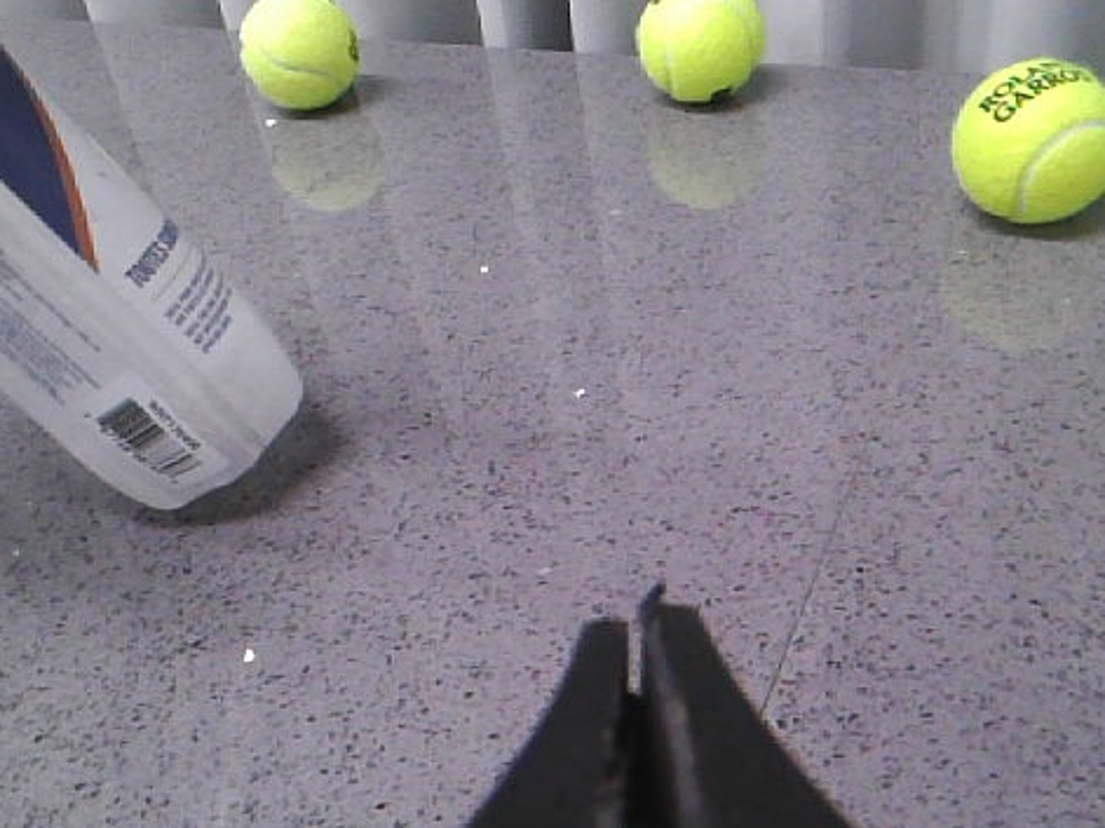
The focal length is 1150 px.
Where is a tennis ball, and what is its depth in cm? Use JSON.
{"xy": [1038, 134], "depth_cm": 43.9}
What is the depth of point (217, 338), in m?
0.36
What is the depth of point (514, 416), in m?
0.40
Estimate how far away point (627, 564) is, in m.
0.34
